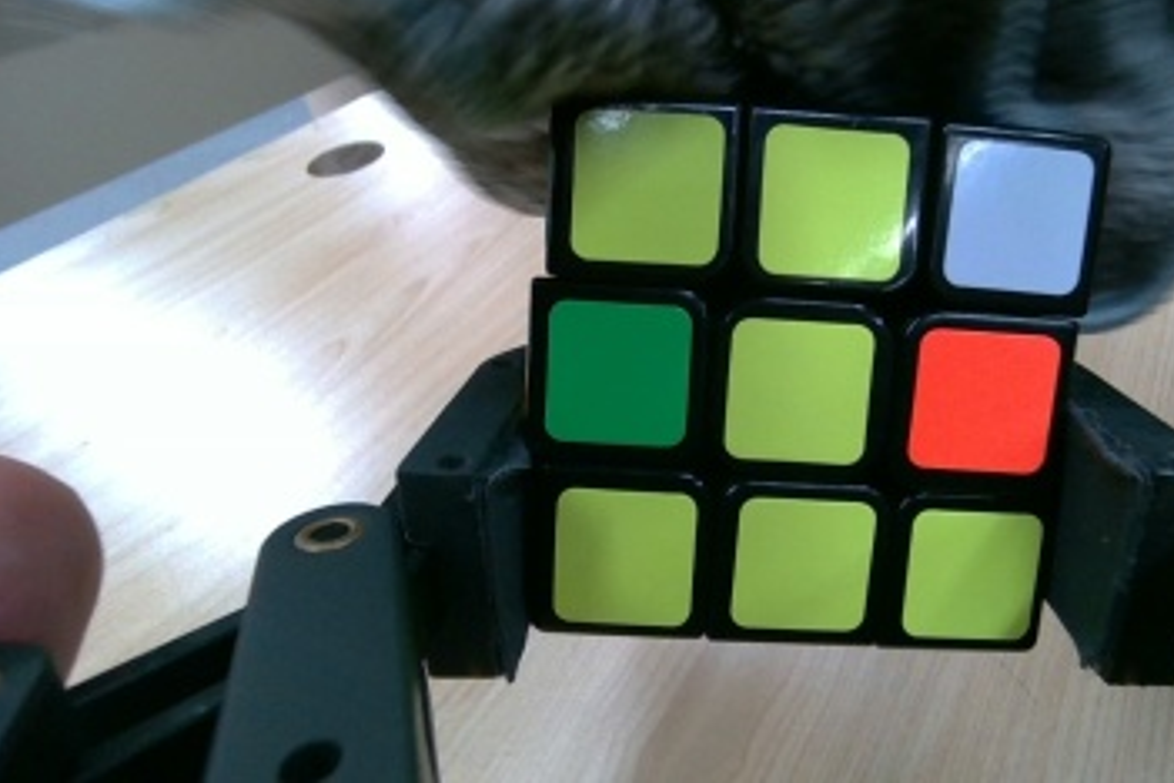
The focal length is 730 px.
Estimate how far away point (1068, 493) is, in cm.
8.2
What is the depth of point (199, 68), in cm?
137.1
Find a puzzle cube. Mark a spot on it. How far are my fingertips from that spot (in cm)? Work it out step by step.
Where the fingertips would meet: at (760, 429), depth ≈ 11.4 cm
Puzzle cube: at (804, 389), depth ≈ 8.1 cm
Forward = object depth - fingertip depth = 8.1 - 11.4 = -3.3 cm
Right of the fingertips ≈ 0.2 cm
Down from the fingertips ≈ -0.7 cm
Straight-line distance = √(forward² + right² + down²) = √((-3.3)² + 0.2² + (-0.7)²) = 3.4 cm
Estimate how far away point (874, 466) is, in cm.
8.2
